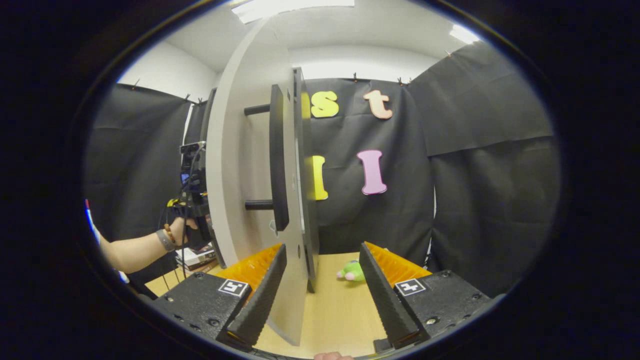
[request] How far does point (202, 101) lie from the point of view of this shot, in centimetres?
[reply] 95.5
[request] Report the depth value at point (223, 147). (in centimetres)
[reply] 8.8
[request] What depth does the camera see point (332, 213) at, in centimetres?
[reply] 94.9
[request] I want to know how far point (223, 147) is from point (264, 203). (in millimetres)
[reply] 58
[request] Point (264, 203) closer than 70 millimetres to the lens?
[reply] No
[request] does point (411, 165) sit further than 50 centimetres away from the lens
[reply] Yes
